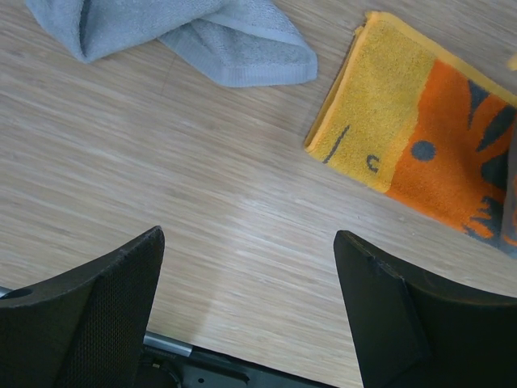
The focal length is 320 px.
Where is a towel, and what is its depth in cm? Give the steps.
Location: (412, 121)
Opposite edges: (406, 204), (473, 69)
Size in the image = √((473 - 406)² + (204 - 69)²) = 151 px
True size ≈ 12.5 cm
Distance from the camera = focal length · true size / size in the image = 320 · 12.5 / 151 = 26.5 cm
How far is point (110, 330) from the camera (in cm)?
9.1
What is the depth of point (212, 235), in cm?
30.2
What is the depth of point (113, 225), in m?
0.30
